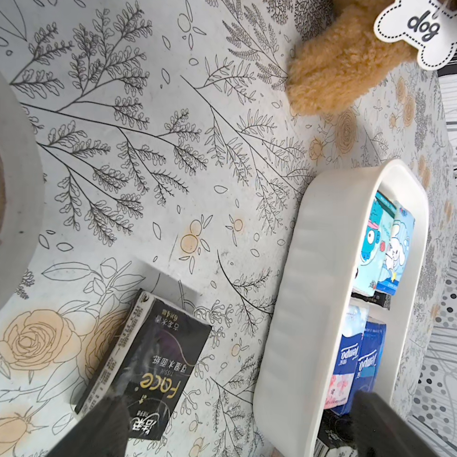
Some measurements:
Operator: hmm, the white storage box seen at (335, 206)... left of my hand or right?
Robot: Right, that's it.
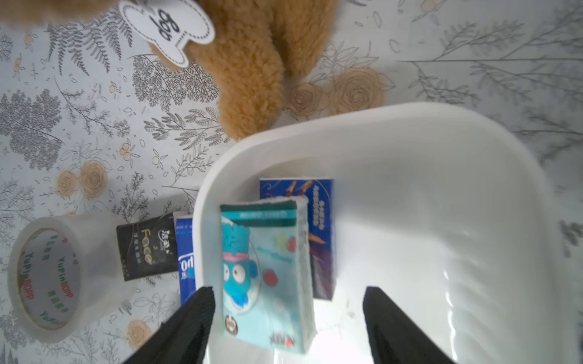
Operator: hmm, the box seen at (316, 188)... left of my hand or right?
Robot: Right, that's it.
